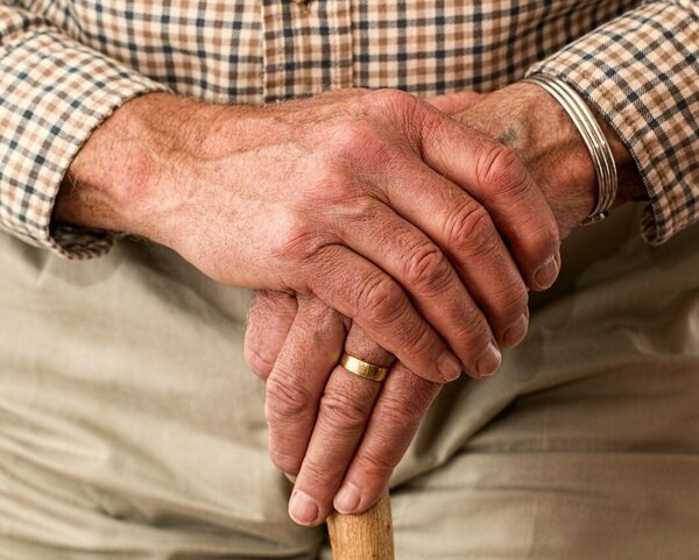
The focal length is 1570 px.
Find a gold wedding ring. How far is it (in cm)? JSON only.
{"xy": [362, 368], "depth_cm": 67.9}
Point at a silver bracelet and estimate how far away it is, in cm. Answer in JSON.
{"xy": [590, 141], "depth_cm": 70.5}
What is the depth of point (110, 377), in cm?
79.1
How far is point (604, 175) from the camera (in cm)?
70.6
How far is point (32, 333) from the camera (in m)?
0.800
